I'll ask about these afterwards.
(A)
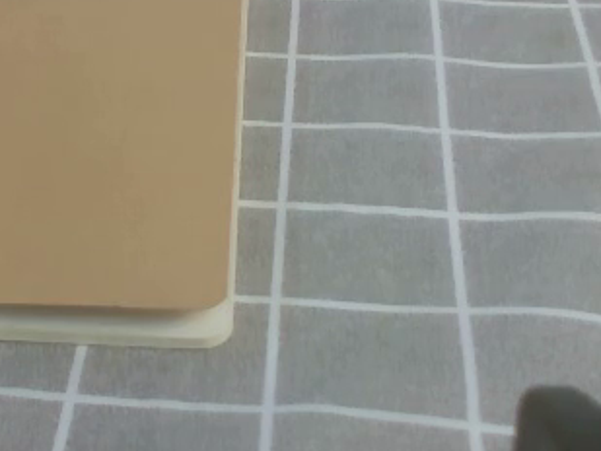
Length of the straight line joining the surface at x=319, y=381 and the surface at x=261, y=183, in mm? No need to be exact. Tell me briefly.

roughly 73 millimetres

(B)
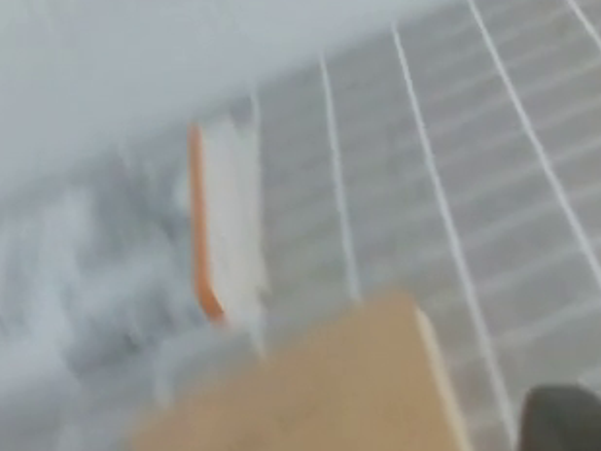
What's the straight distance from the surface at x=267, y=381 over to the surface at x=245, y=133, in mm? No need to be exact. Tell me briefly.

Estimated: 272 millimetres.

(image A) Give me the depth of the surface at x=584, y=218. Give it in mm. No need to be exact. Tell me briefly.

About 331 millimetres from the camera.

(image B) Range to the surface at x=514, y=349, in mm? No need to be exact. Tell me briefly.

Roughly 434 millimetres from the viewpoint.

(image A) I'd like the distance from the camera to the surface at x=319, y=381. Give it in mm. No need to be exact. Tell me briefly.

Roughly 282 millimetres.

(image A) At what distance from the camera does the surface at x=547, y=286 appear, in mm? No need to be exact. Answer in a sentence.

I'd estimate 310 millimetres.

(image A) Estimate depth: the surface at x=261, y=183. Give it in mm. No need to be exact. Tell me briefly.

Around 334 millimetres.

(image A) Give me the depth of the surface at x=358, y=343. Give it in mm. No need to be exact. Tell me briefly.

About 292 millimetres.

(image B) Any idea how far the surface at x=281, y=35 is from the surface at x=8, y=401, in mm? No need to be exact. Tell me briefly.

Best guess: 318 millimetres.

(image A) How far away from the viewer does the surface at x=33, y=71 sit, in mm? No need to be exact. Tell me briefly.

353 millimetres, roughly.

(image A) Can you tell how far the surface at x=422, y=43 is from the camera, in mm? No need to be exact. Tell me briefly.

390 millimetres, roughly.

